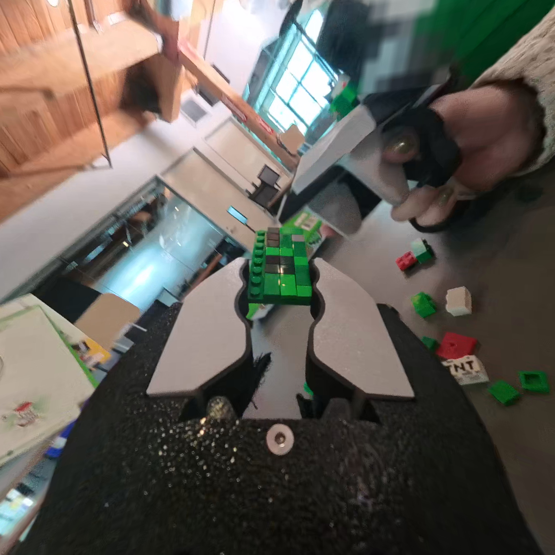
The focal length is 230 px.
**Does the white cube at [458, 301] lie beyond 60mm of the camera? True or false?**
true

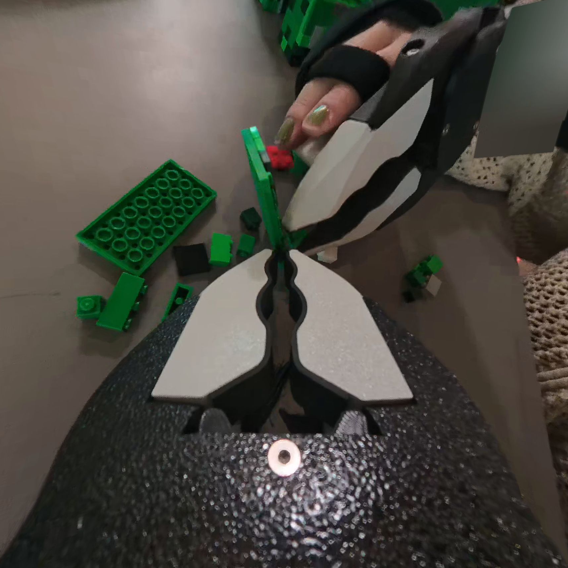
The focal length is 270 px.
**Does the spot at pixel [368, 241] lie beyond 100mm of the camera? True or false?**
true

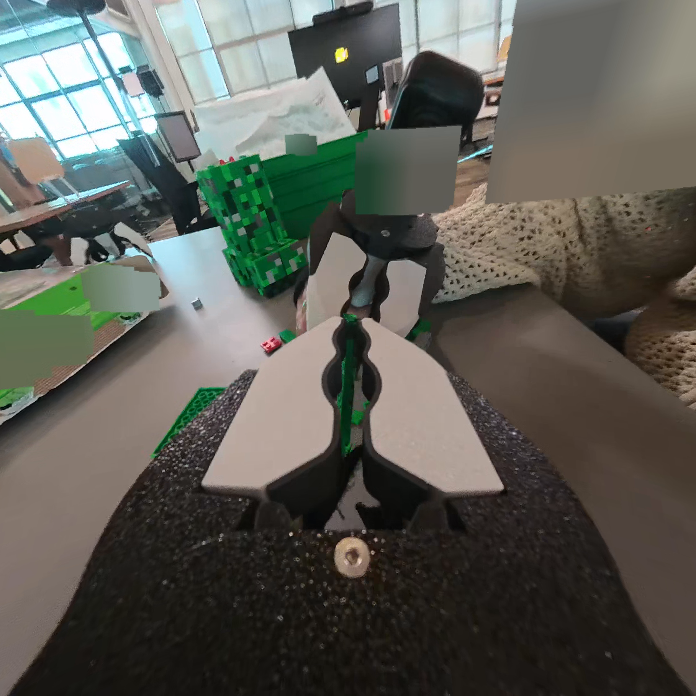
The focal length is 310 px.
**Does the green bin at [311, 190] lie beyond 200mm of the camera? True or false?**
true

